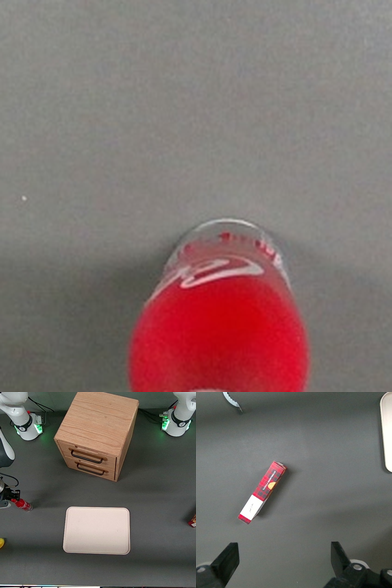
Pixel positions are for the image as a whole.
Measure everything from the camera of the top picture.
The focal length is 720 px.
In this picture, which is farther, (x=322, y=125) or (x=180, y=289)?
(x=322, y=125)

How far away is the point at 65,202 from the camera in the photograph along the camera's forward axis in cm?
31.5

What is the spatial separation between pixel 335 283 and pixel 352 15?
0.116 meters

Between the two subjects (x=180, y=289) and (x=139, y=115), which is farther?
(x=139, y=115)

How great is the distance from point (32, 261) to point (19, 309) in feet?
0.074

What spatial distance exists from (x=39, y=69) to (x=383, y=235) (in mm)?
165

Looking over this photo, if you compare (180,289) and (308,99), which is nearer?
(180,289)

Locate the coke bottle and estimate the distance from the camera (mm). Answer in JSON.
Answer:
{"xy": [215, 346], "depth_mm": 171}

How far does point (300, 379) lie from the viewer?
0.613 ft

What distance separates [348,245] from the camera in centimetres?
31.0

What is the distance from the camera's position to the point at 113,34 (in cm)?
30.8

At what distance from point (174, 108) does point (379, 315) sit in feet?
0.422

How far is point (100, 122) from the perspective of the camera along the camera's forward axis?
0.311 meters

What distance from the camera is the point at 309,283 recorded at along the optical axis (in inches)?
12.28

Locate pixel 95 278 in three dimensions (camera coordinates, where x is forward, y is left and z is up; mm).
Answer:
(318, 44, -36)

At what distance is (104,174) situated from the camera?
313 millimetres

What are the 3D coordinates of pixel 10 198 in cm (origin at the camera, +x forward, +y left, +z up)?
(31.7, 8.0, -0.1)

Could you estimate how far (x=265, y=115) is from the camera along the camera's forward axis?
12.09 inches
